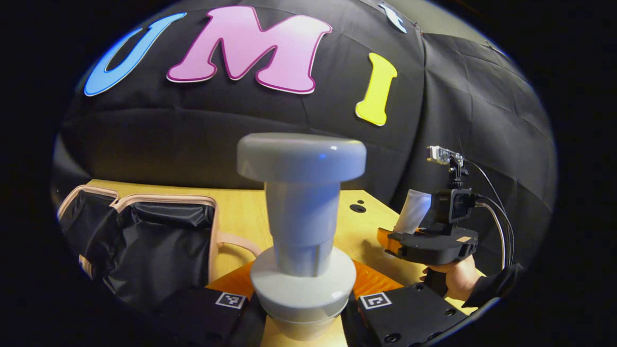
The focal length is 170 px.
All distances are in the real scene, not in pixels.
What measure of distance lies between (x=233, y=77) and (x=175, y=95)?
0.463 ft

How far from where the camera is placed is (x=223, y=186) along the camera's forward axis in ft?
1.437

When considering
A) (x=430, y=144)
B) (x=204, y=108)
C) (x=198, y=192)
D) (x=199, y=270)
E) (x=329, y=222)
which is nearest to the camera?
(x=329, y=222)

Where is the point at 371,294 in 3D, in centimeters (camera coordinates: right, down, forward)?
(3.5, 7.5, 6.6)

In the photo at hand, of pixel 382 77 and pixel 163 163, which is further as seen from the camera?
pixel 382 77

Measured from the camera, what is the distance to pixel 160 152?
0.983 ft

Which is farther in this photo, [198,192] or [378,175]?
[378,175]

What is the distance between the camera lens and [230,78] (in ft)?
0.970

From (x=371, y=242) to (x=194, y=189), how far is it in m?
0.508

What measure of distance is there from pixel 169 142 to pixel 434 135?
1.003 meters

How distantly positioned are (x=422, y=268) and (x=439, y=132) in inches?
27.27

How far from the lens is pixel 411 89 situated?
0.572 meters

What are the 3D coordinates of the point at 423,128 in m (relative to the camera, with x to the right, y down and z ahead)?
(0.565, -0.258, 0.670)

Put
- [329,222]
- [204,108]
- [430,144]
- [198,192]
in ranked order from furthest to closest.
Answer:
[430,144]
[198,192]
[204,108]
[329,222]

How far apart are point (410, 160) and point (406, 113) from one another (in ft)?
0.896

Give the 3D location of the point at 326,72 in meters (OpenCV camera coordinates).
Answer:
(0.052, -0.321, 0.392)

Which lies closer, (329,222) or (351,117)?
(329,222)

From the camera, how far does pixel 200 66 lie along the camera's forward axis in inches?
9.51

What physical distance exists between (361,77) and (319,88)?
170mm

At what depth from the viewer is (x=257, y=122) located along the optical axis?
38.1cm

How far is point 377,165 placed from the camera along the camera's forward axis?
0.646 m

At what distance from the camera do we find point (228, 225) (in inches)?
12.70

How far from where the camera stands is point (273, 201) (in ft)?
0.187
